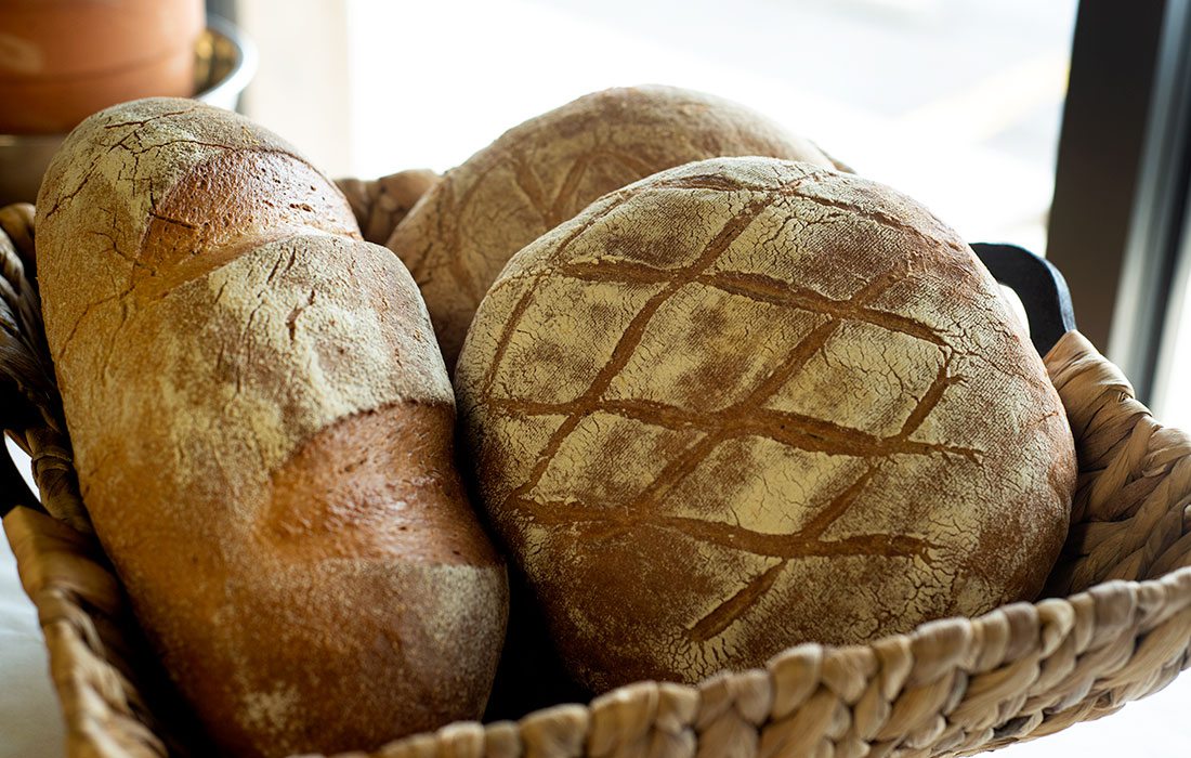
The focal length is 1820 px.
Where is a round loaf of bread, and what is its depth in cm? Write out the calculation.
Pixel: (760, 421)
Edges: (460, 402), (1070, 440)
Size in pixels = sqrt((1070 - 460)**2 + (440 - 402)**2) = 611 px
Real size ~ 22.5 cm
Distance from the camera = focal length * real size / size in pixels = 1820 * 22.5 / 611 = 67.0 cm
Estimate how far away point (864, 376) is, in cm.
66.2
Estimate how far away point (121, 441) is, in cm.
64.2
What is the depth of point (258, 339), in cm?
65.0
